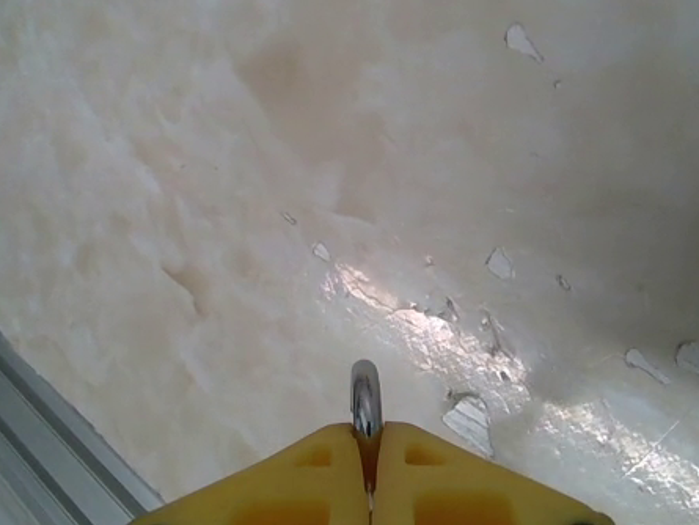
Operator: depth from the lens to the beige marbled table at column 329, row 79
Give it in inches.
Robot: 7.0
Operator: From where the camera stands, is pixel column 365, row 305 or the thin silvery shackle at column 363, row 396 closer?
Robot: thin silvery shackle at column 363, row 396
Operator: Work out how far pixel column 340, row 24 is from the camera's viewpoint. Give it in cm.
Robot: 17.3
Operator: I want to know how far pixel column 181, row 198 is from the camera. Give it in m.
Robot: 0.218
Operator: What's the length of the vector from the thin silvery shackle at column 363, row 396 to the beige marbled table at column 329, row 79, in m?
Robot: 0.110
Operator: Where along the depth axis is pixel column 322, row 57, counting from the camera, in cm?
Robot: 17.8
